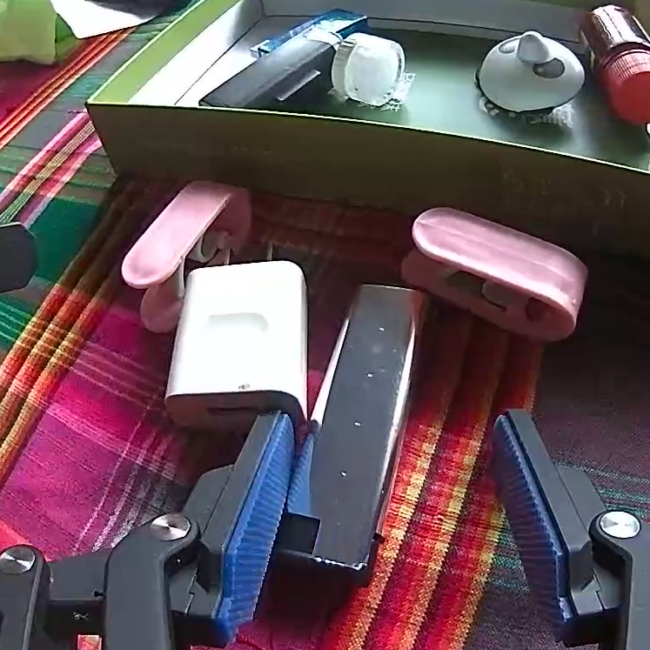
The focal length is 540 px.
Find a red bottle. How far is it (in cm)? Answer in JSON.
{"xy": [629, 64], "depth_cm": 17.9}
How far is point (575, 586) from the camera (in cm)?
6.7
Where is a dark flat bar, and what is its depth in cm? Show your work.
Position in the image: (362, 428)
Endpoints: (312, 417), (400, 440)
Span in pixels = sqrt((400 - 312)^2 + (440 - 417)^2) = 91 px
True span: about 2.1 cm
Depth = focal length * true span / span in pixels = 540 * 2.1 / 91 = 12.5 cm
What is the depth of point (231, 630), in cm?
6.5
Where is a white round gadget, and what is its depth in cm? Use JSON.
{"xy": [532, 71], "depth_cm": 19.3}
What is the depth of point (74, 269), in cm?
16.4
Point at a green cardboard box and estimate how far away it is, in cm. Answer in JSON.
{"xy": [392, 158], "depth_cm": 15.1}
